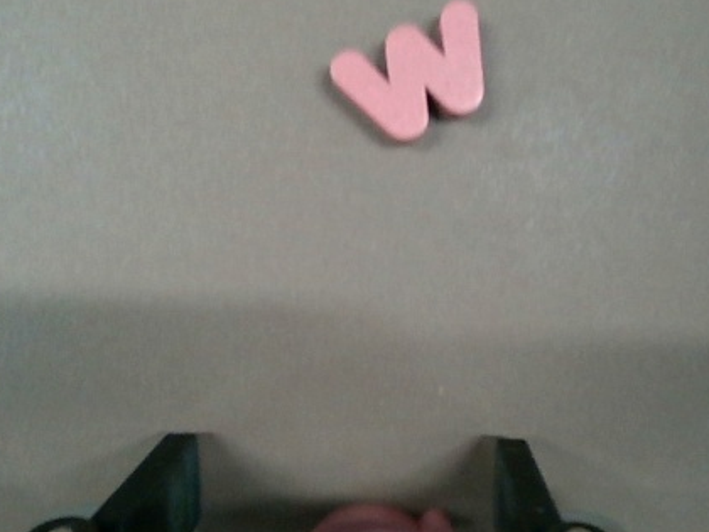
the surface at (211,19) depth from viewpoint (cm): 15
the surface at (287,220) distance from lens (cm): 15
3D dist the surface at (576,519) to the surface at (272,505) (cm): 7
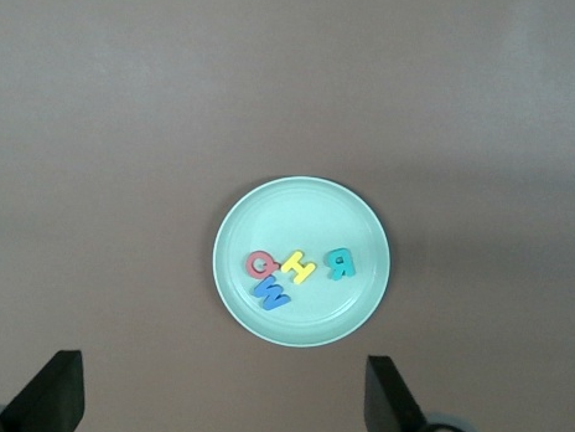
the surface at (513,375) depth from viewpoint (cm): 61
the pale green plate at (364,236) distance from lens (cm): 56
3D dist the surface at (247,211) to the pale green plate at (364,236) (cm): 14
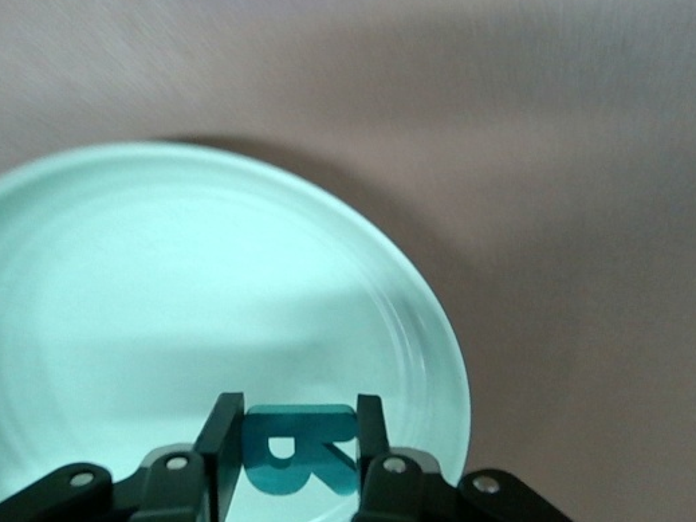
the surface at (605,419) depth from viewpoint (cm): 21
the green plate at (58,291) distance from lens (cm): 19
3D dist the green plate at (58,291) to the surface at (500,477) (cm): 16
